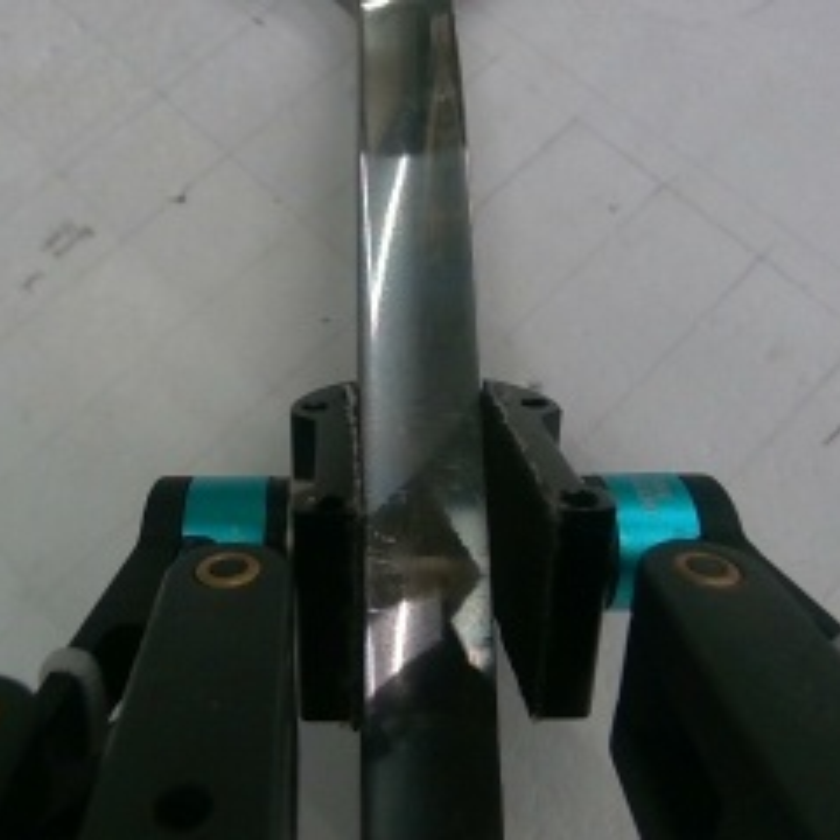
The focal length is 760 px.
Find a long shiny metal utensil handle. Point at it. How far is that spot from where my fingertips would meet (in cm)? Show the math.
Where the fingertips would meet: pixel (397, 478), depth ≈ 11.2 cm
Long shiny metal utensil handle: pixel (428, 733), depth ≈ 7.3 cm
Forward = object depth - fingertip depth = 7.3 - 11.2 = -3.9 cm
Right of the fingertips ≈ 0.0 cm
Down from the fingertips ≈ 2.2 cm
Straight-line distance = sqrt(forward^2 + right^2 + down^2) = sqrt((-3.9)^2 + 0.0^2 + 2.2^2) = 4.5 cm
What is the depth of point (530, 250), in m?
0.124
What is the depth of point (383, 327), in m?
0.096
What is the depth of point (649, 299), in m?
0.120
